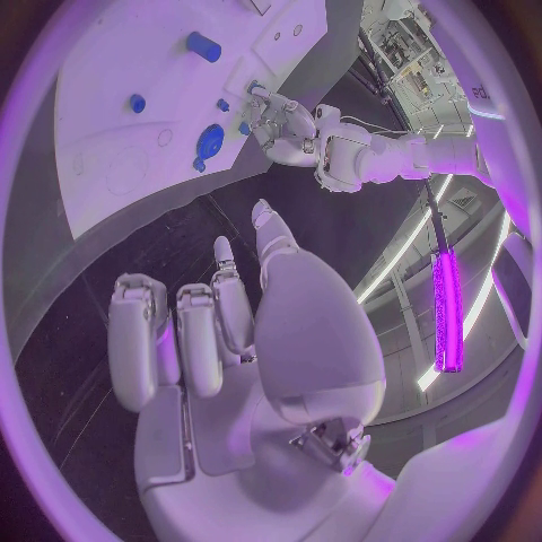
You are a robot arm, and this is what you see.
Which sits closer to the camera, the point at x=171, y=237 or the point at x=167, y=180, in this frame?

point at x=167, y=180

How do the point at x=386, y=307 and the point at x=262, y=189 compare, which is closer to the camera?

point at x=262, y=189

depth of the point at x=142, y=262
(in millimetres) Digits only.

578

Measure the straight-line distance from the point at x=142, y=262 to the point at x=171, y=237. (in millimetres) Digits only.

170

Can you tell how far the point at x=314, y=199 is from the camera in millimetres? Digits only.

1003

